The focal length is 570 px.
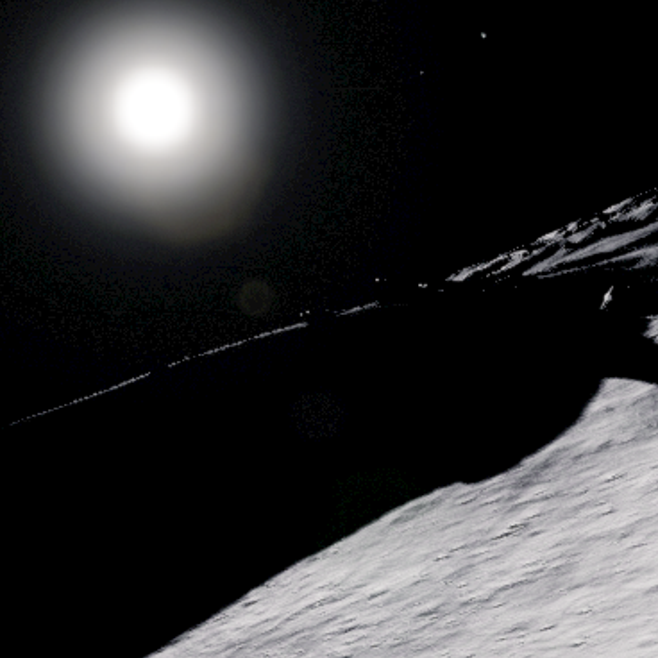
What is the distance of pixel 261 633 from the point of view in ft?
91.5

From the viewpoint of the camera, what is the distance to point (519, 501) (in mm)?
32181

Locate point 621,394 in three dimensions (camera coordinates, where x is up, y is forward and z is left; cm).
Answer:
(-519, 4506, -2177)

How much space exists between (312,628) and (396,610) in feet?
14.5

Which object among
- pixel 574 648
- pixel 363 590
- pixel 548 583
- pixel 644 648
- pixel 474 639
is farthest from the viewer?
pixel 363 590

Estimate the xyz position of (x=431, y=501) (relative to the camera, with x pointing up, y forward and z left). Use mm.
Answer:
(-11728, 38503, -6663)

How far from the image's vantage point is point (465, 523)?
31959 millimetres

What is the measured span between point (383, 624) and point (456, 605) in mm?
3068

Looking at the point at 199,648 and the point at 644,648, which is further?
the point at 199,648

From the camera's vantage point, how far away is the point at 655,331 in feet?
183

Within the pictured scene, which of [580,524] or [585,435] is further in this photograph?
[585,435]

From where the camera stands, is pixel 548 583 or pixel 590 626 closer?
pixel 590 626

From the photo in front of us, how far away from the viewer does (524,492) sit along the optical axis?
109 feet

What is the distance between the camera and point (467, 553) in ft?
89.4

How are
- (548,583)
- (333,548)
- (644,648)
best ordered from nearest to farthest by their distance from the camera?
(644,648), (548,583), (333,548)

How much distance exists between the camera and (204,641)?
31198 mm

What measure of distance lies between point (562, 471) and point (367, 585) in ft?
46.5

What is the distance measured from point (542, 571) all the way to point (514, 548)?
3.60 m

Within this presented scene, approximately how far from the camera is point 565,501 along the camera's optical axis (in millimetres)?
29480

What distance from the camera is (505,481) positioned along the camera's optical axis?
121ft

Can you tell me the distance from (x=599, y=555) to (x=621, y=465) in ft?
37.9

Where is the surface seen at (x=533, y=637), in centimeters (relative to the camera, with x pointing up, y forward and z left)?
(-944, 1756, -610)

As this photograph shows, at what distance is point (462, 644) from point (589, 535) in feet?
27.9
